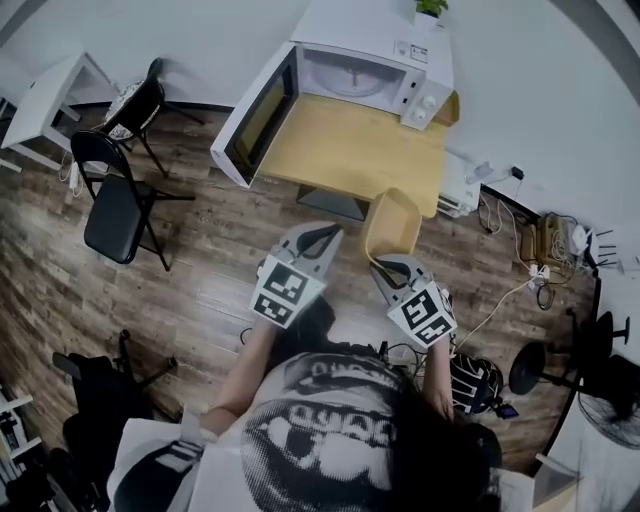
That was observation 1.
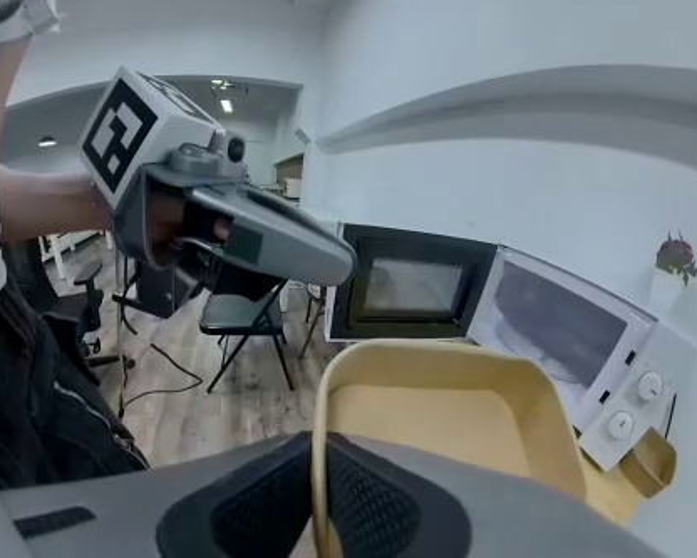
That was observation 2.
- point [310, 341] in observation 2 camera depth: 1.74m.
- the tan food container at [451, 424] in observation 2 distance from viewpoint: 0.13m.
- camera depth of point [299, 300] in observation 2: 2.28m.
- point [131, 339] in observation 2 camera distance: 1.33m.
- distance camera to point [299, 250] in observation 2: 0.14m.
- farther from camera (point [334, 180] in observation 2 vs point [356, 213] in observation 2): Point [334, 180] in observation 2.
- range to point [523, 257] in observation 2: 0.48m.
